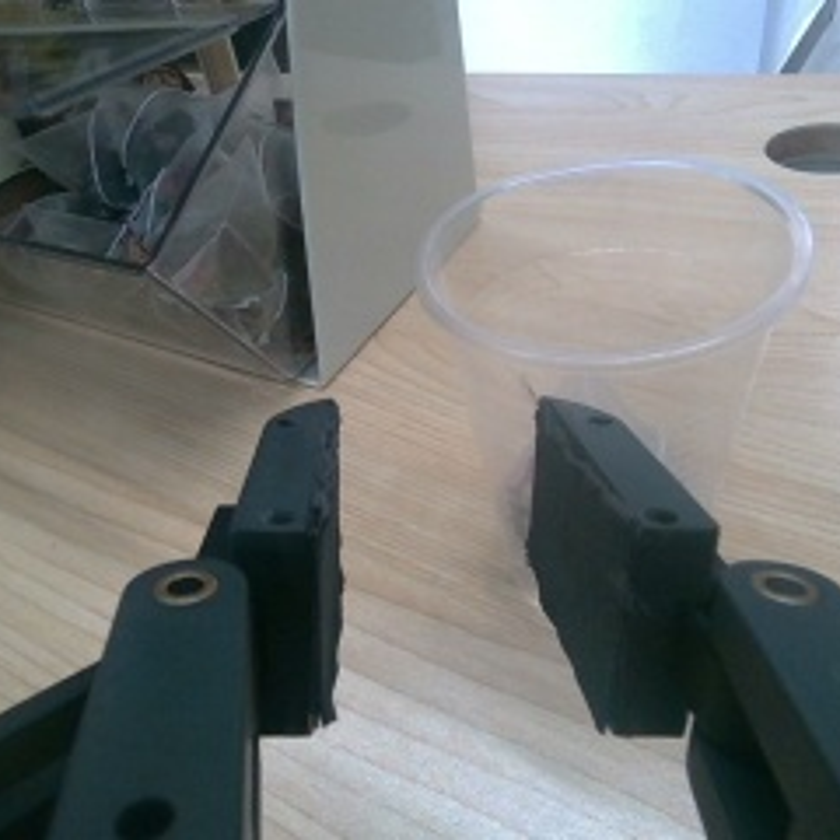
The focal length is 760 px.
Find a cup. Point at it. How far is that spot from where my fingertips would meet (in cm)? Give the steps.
Where the fingertips would meet: at (433, 463), depth ~ 11.2 cm
Cup: at (614, 271), depth ~ 18.1 cm
Forward = object depth - fingertip depth = 18.1 - 11.2 = 6.9 cm
Right of the fingertips ~ 4.9 cm
Down from the fingertips ~ -4.2 cm
Distance = sqrt(forward**2 + right**2 + down**2) = sqrt(6.9**2 + 4.9**2 + (-4.2)**2) = 9.4 cm
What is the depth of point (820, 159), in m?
0.330
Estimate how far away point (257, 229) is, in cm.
23.8
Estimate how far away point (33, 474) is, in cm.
27.2
